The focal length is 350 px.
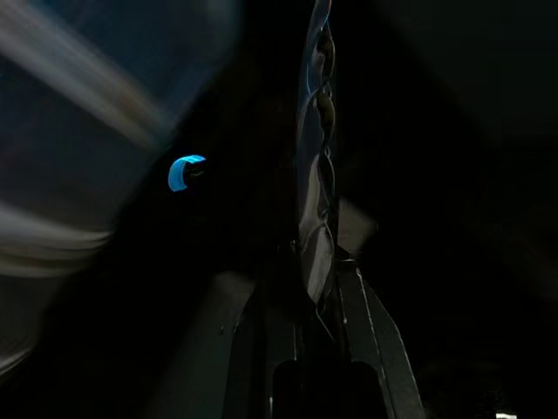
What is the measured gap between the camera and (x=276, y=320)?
0.233ft

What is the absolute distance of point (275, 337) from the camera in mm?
68

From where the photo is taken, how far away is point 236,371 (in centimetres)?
6.5

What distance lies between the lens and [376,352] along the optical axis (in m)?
0.07

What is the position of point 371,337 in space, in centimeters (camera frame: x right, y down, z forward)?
(1.8, 2.5, 6.9)

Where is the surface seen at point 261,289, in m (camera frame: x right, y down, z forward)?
(-0.004, 0.017, 0.076)

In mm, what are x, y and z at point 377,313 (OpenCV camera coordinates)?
(20, 21, 73)

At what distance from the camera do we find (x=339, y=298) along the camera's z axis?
0.07m

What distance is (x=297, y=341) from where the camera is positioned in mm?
68

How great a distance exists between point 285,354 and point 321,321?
0.01 metres

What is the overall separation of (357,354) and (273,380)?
17 millimetres

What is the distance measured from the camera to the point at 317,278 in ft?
0.25

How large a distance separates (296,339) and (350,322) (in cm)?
1.2

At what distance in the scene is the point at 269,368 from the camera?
2.51 inches

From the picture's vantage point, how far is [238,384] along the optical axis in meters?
0.06
